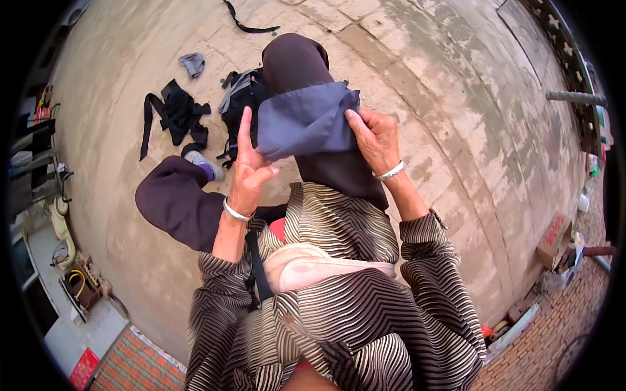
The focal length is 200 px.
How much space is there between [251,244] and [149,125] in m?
0.938

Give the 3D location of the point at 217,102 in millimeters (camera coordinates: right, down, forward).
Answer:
(-404, -394, 698)

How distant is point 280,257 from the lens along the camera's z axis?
0.313 m

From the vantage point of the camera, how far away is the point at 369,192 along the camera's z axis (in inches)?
13.62

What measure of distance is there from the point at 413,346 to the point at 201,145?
90.5 centimetres

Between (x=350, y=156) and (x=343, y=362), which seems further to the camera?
(x=350, y=156)

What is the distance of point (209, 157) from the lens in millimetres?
760

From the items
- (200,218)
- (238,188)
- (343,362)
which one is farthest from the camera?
(200,218)

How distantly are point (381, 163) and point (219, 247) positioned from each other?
0.290m

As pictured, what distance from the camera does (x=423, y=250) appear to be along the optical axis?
303mm

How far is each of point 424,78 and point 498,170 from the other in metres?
0.631

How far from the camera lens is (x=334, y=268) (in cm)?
29.2

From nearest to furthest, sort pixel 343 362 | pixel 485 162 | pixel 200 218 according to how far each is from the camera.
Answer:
pixel 343 362, pixel 200 218, pixel 485 162

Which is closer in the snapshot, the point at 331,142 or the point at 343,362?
the point at 343,362

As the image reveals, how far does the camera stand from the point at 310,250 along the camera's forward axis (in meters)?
0.305

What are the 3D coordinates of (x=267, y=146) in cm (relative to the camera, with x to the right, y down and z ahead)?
(-7.0, -7.5, 28.9)

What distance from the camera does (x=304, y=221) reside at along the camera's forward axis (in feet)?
1.103

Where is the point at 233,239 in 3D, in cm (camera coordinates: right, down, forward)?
(-13.4, 7.1, 30.9)

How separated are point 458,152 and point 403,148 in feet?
0.943

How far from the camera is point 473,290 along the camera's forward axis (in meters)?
0.984

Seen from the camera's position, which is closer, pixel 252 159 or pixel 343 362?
pixel 343 362

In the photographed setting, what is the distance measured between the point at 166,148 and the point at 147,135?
17.5 cm

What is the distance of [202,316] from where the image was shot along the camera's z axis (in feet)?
0.807
